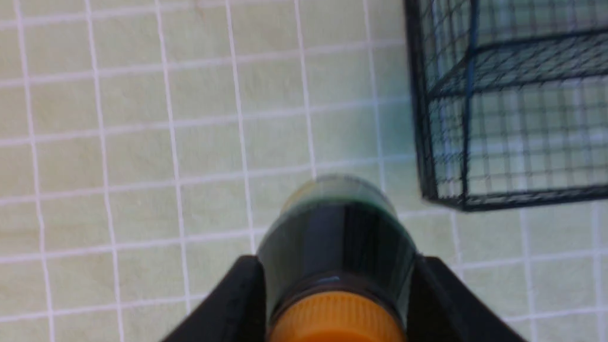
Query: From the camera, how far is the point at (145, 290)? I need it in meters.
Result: Approximately 0.38 m.
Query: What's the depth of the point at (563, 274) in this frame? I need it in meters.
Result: 0.37 m.
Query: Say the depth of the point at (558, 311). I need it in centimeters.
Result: About 37 cm from the camera.
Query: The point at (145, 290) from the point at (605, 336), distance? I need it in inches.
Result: It comes to 13 in.
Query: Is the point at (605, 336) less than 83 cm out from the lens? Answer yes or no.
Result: yes
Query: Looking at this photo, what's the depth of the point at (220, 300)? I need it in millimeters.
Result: Depth: 94 mm.
